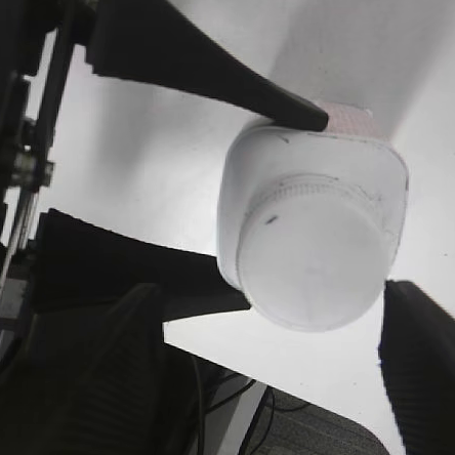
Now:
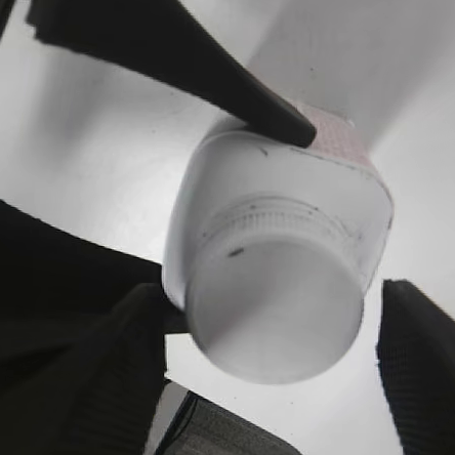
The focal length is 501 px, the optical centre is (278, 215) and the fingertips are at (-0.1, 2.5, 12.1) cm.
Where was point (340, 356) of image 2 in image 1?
[373, 300]
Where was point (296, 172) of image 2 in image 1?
[316, 152]
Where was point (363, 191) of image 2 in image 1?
[376, 160]
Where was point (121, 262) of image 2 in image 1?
[181, 255]
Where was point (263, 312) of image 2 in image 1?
[301, 267]
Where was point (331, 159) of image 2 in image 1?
[345, 137]
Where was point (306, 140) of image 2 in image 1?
[321, 125]
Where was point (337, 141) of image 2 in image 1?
[351, 124]
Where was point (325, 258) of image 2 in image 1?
[347, 215]
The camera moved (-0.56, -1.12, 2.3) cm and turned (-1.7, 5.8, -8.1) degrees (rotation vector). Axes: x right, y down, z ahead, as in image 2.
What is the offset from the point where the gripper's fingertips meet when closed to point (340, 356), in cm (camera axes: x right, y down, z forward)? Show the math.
Match in image 1: (373, 300)
Lens distortion: small
Corrected for the turn = (373, 300) rotated by (1.7, -5.8, 8.1) degrees = (310, 293)
Disparity in y = 293 − 356 = -63 px
Pixels from centre = 293 − 215 = 78 px
Depth = (focal length × move down − pixels from centre × move ahead) ÷ disparity = (501 × (-1.12) − 78 × 2.3) ÷ (-63) = (-561.12 − 179.4) ÷ (-63) = -740.52 ÷ (-63) = 11.8 cm
Right of the camera = (x − centre x) × depth ÷ focal length = (340 − 278) × 11.8 ÷ 501 = 1.5 cm
Down from the camera = (y − centre y) × depth ÷ focal length = (356 − 215) × 11.8 ÷ 501 = 3.3 cm
From the fingertips = (right, down, depth) − fingertips = (1.5, 3.3, 11.8) − (-0.1, 2.5, 12.1) = (1.6, 0.8, -0.3) cm
If I closed now, would that point be between the fingertips? yes
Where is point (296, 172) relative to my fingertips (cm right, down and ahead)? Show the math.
Match in image 1: (316, 152)
Lens distortion: small
Corrected for the turn = (316, 152) rotated by (1.7, -5.8, 8.1) degrees = (275, 140)
Disparity in y = 140 − 172 = -32 px
Pixels from centre = 140 − 215 = -75 px
Depth = (focal length × move down − pixels from centre × move ahead) ÷ disparity = (501 × (-1.12) − (-75) × 2.3) ÷ (-32) = (-561.12 − (-172.5)) ÷ (-32) = -388.62 ÷ (-32) = 12.1 cm
Right of the camera = (x − centre x) × depth ÷ focal length = (296 − 278) × 12.1 ÷ 501 = 0.4 cm
Down from the camera = (y − centre y) × depth ÷ focal length = (172 − 215) × 12.1 ÷ 501 = -1.0 cm
From the fingertips = (right, down, depth) − fingertips = (0.4, -1.0, 12.1) − (-0.1, 2.5, 12.1) = (0.5, -3.5, 0.0) cm
If I closed now, would that point be between the fingertips? no
